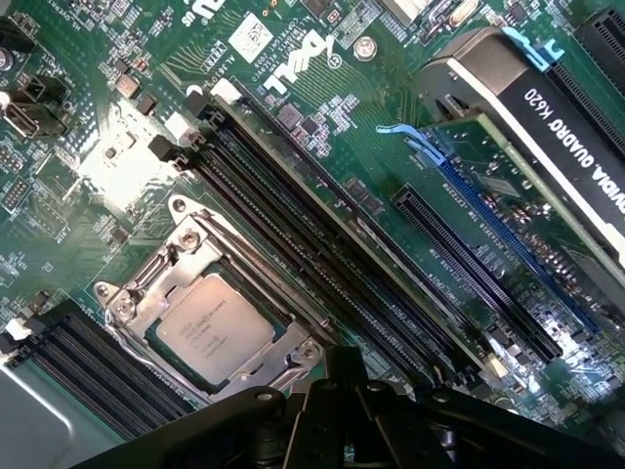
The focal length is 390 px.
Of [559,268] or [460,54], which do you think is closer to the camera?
[460,54]

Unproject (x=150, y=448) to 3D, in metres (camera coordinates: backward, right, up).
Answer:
(-0.076, -0.032, -0.042)

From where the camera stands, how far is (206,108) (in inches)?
5.15

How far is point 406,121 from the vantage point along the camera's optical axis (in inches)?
5.58

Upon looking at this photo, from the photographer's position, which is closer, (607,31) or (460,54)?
(460,54)

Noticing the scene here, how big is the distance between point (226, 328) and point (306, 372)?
40 mm

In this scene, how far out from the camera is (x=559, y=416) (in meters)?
0.17

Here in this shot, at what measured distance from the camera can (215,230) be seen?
0.513 feet

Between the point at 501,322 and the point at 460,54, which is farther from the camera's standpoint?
the point at 501,322

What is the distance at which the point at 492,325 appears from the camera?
6.26 inches

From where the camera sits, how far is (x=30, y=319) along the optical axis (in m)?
0.16

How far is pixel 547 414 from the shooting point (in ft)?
0.55

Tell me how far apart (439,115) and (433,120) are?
0.093 ft

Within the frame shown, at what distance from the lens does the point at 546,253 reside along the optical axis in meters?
0.11

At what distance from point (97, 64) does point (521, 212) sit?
0.16 m

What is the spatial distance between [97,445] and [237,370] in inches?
3.52

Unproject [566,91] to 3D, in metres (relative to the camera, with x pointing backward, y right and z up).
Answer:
(-0.123, 0.083, 0.048)
